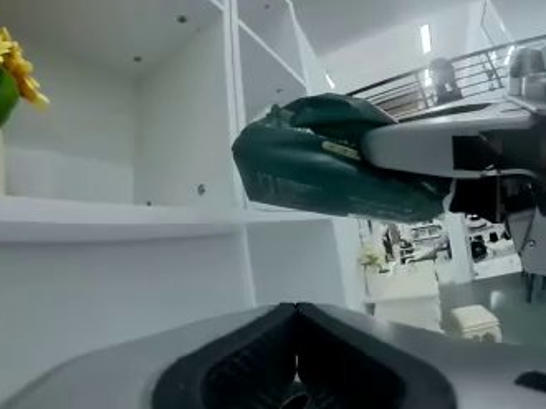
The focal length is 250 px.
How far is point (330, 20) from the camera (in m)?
3.967
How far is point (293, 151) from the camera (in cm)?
16.9
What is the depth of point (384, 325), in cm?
8.2
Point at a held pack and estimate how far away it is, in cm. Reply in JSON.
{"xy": [326, 176], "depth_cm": 16.7}
